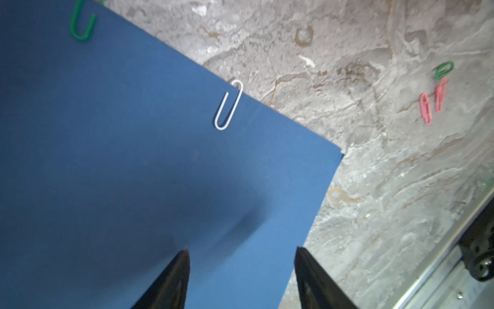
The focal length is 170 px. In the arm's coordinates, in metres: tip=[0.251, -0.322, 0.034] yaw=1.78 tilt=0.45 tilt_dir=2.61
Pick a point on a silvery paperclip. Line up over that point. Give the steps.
Silvery paperclip: pixel (229, 105)
Spot straight below the gripper: (234, 237)
Gap right in the picture ≈ -0.003 m
Gap up in the picture ≈ 0.076 m
Picture right, in the arm's axes = (cos(yaw), sin(yaw)) = (cos(1.78), sin(1.78)) = (-0.208, 0.978)
Picture up, in the arm's axes = (-sin(yaw), cos(yaw)) = (-0.978, -0.208)
Move = gap right · picture right + gap up · picture up = -0.003 · (-0.208, 0.978) + 0.076 · (-0.978, -0.208) = (-0.074, -0.019) m
Target = tip + move = (0.251, -0.322) + (-0.074, -0.019) = (0.177, -0.341) m
Distance to move = √((-0.074)² + (-0.019)²) = 0.076 m
Lined up already (within 0.02 m)? 0.076 ≥ 0.02, so no
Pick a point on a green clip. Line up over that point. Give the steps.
Green clip: pixel (444, 70)
Spot straight below the gripper: (234, 237)
Gap right in the picture ≈ 0.186 m
Gap up in the picture ≈ 0.111 m
Picture right, in the arm's axes = (cos(yaw), sin(yaw)) = (cos(1.78), sin(1.78)) = (-0.208, 0.978)
Picture up, in the arm's axes = (-sin(yaw), cos(yaw)) = (-0.978, -0.208)
Move = gap right · picture right + gap up · picture up = 0.186 · (-0.208, 0.978) + 0.111 · (-0.978, -0.208) = (-0.147, 0.159) m
Target = tip + move = (0.251, -0.322) + (-0.147, 0.159) = (0.104, -0.163) m
Distance to move = √((-0.147)² + 0.159²) = 0.217 m
Lined up already (within 0.02 m)? 0.217 ≥ 0.02, so no
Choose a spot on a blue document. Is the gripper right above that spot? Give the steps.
Blue document: pixel (133, 161)
Spot straight below the gripper: (234, 237)
Gap right in the picture ≈ -0.053 m
Gap up in the picture ≈ 0.050 m
Picture right, in the arm's axes = (cos(yaw), sin(yaw)) = (cos(1.78), sin(1.78)) = (-0.208, 0.978)
Picture up, in the arm's axes = (-sin(yaw), cos(yaw)) = (-0.978, -0.208)
Move = gap right · picture right + gap up · picture up = -0.053 · (-0.208, 0.978) + 0.050 · (-0.978, -0.208) = (-0.038, -0.062) m
Target = tip + move = (0.251, -0.322) + (-0.038, -0.062) = (0.213, -0.384) m
Distance to move = √((-0.038)² + (-0.062)²) = 0.073 m
Lined up (within 0.02 m)? 0.073 ≥ 0.02, so no
